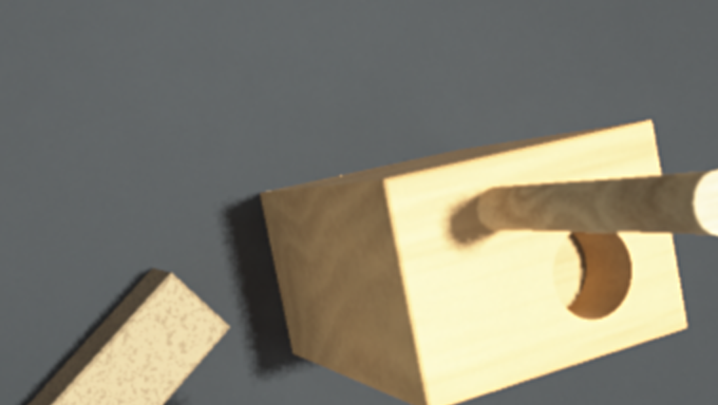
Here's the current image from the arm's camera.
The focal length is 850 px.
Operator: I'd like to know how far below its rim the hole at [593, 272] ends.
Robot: about 1.4 cm
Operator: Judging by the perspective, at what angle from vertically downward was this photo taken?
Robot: about 24°
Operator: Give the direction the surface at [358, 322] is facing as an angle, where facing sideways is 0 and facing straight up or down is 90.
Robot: about 0°
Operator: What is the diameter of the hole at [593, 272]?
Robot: about 1.9 cm
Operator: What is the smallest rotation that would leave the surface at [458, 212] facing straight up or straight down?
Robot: about 0°
